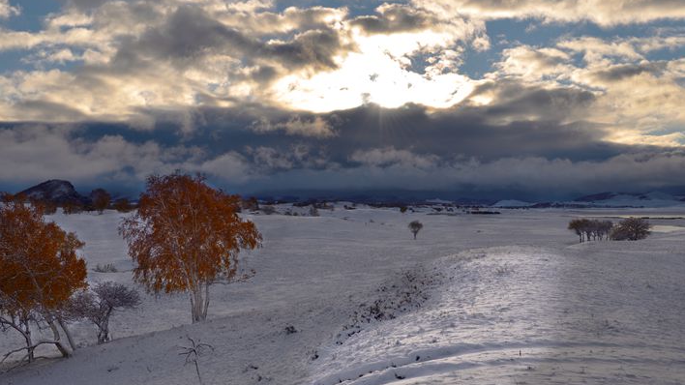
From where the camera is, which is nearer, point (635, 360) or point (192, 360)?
point (635, 360)

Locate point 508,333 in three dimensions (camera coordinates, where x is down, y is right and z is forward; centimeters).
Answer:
(474, 548, 1708)

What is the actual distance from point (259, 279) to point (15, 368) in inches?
1068

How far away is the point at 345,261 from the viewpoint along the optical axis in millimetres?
60490

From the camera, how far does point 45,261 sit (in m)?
25.0

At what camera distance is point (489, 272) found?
95.4 feet

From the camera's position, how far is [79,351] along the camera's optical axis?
26126 mm

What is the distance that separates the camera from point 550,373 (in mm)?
12829

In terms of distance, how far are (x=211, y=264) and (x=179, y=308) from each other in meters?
10.7

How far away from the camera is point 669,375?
13.2 metres

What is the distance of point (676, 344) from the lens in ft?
54.6

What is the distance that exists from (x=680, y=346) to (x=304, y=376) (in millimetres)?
11809

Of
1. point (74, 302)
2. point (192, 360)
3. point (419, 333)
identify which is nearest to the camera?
point (419, 333)

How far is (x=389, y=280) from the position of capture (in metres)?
31.4

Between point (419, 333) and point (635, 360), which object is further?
point (419, 333)

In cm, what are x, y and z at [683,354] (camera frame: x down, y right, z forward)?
(480, 991, 1547)

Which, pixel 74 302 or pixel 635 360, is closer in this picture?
pixel 635 360

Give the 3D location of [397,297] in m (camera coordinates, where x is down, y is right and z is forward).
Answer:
(5.59, 2.81, 26.52)

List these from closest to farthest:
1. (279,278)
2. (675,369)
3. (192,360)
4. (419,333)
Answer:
(675,369) < (419,333) < (192,360) < (279,278)

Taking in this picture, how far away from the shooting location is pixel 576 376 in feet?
41.5

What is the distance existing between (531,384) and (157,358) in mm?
17388

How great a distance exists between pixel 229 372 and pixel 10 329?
24.4m

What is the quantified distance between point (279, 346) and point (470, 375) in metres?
11.1
